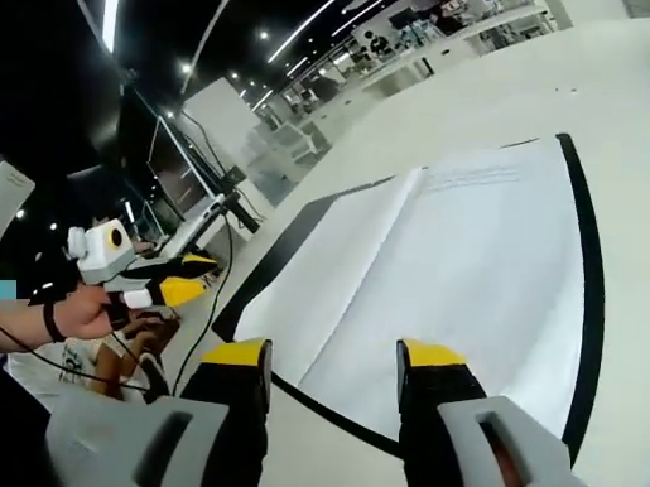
straight-line distance the pages @ column 457, row 247 to the point at column 352, row 193	26.7 centimetres
the pages @ column 457, row 247 distance from viewpoint	19.6 centimetres
the point at column 429, row 193 range from camera	27.6 centimetres
depth of the point at column 428, row 329	16.1 centimetres
range the point at column 307, row 449 to the point at column 447, row 232	20.9 centimetres
nearer the camera, the point at column 447, row 232 or the point at column 307, row 449	The point at column 307, row 449
